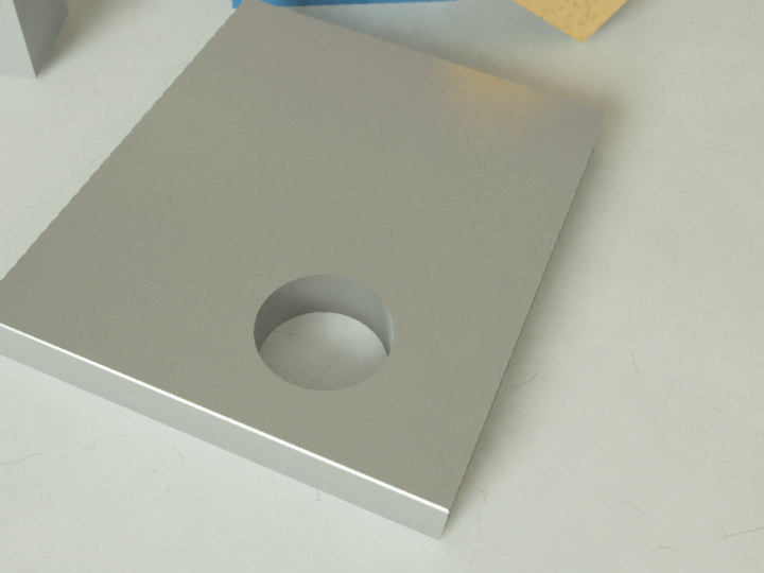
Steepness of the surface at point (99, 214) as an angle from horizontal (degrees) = 0°
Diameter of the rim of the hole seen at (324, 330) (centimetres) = 4.1 centimeters
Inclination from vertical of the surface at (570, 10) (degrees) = 0°
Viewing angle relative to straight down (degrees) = 37°
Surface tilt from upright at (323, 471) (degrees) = 0°
